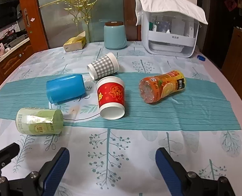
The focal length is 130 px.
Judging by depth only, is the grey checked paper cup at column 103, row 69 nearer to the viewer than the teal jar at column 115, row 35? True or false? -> true
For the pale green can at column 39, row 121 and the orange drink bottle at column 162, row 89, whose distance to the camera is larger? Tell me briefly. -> It's the orange drink bottle.
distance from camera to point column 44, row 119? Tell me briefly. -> Looks like 21 centimetres.
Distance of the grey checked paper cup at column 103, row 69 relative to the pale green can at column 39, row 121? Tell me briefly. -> Estimated: 23 centimetres.
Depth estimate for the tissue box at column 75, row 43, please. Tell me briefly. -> I'd estimate 59 centimetres.
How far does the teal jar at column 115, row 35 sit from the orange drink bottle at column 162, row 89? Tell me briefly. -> 39 centimetres
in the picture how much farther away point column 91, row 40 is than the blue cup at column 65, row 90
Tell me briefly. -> Roughly 43 centimetres farther from the camera.
